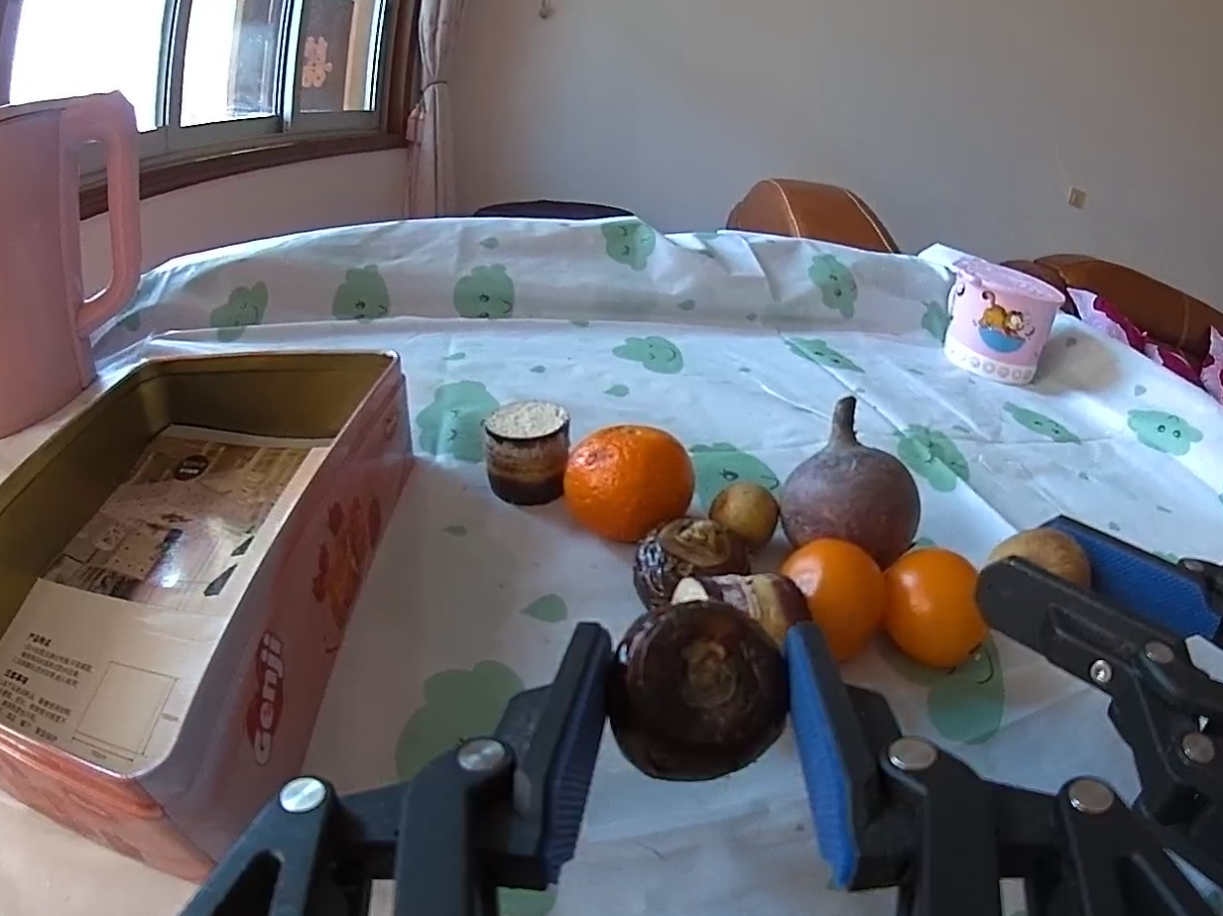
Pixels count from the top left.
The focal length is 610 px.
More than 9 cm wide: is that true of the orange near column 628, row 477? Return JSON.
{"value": false}
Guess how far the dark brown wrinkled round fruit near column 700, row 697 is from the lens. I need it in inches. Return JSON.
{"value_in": 4.3}
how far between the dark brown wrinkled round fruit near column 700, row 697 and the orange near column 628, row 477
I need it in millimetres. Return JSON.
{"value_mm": 106}
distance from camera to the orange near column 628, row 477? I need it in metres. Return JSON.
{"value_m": 0.202}
